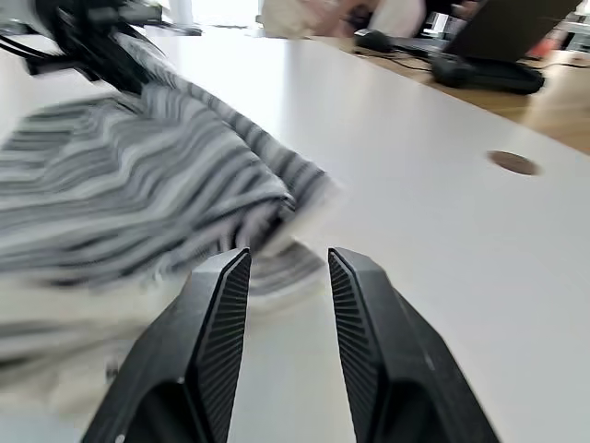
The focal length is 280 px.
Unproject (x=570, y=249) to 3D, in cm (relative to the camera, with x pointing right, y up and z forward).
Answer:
(18.7, -0.8, 18.7)

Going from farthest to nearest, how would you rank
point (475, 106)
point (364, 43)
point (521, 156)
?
point (364, 43), point (475, 106), point (521, 156)

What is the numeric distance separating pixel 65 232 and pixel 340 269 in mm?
157

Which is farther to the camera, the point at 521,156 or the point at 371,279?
the point at 521,156

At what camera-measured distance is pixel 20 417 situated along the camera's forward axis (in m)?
0.093

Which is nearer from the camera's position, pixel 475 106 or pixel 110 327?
pixel 110 327

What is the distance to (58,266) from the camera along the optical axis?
13.8cm

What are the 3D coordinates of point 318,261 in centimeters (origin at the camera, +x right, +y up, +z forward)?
(1.4, -1.3, 15.6)

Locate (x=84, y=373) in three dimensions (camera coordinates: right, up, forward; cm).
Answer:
(-8.0, -5.2, 10.7)

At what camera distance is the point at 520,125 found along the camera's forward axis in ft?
1.228

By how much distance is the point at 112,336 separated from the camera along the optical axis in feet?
0.384

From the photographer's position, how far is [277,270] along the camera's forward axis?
0.149 metres

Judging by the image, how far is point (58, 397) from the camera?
3.96 inches

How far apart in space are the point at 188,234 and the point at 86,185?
0.094 meters

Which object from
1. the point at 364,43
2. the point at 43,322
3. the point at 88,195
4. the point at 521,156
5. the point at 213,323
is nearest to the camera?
the point at 213,323

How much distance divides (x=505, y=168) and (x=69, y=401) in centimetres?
36.0

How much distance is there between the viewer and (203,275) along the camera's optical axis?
0.077m

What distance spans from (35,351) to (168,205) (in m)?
0.090

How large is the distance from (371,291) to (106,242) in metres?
0.146

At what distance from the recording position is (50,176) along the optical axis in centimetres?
19.3

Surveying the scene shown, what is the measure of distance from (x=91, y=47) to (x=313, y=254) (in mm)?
236

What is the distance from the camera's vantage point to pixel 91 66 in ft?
0.744
